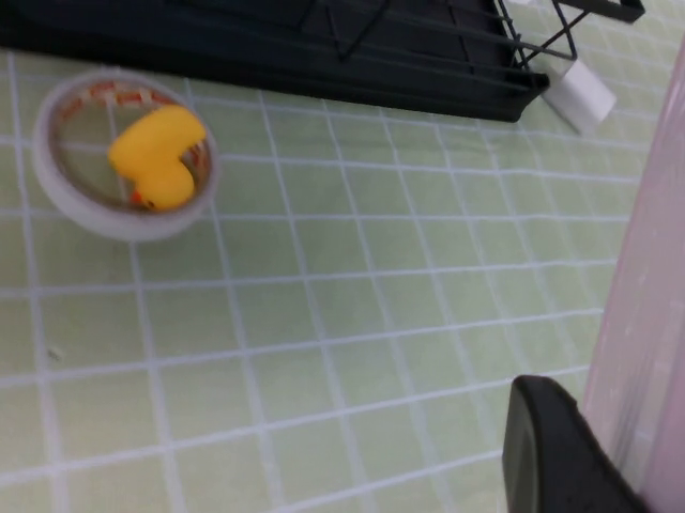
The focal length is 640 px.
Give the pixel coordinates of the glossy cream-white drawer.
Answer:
I'd need a view that shows the glossy cream-white drawer, and this one doesn't.
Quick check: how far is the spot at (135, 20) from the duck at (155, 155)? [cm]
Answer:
Approximately 10.4 centimetres.
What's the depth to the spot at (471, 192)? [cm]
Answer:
It's 48.1 centimetres away.
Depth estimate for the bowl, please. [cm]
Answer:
It's about 31.6 centimetres away.
